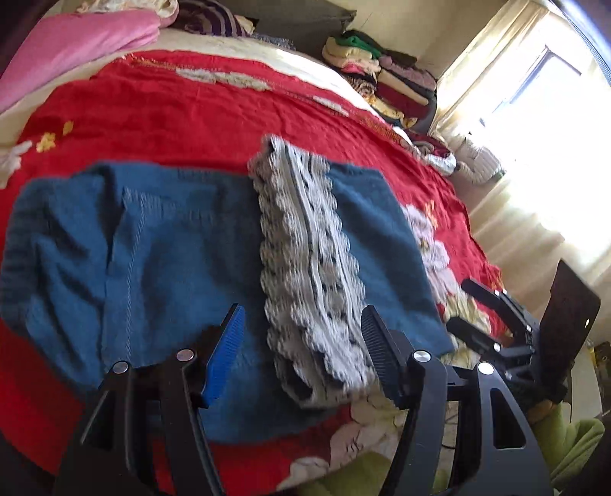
Input: Give the depth of the red bedspread at pixel (172, 103) relative to the camera.
Options: 10 cm | 21 cm
Output: 21 cm
Input: what depth is point (483, 202) at
Options: 120 cm | 315 cm | 195 cm
Output: 120 cm
Input: What's farther from the viewpoint: the pants at pixel (183, 248) or point (391, 208)?
Options: the pants at pixel (183, 248) | point (391, 208)
Output: point (391, 208)
Input: Can you tell how far point (144, 175) is from the camera?
Options: 17 cm | 11 cm
Output: 11 cm
Input: How far is point (200, 315) from where the picture was taken?
Options: 11 cm | 21 cm
Output: 11 cm
Input: What's the camera depth reading for point (306, 425)?
Options: 17 cm | 5 cm | 11 cm | 7 cm
Output: 11 cm
Input: Give the 3D distance separating the pants at pixel (183, 248) and the red bedspread at pixel (172, 103).
Options: 97 cm | 59 cm | 22 cm | 36 cm
Output: 22 cm
Input: Report the depth value at point (292, 247).
Options: 25 cm | 43 cm | 8 cm | 14 cm
Output: 14 cm
